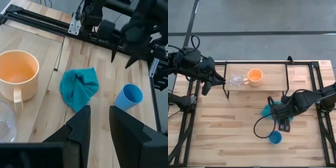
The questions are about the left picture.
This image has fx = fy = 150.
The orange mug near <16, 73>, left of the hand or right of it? left
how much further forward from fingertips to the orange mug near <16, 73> roughly 265 mm
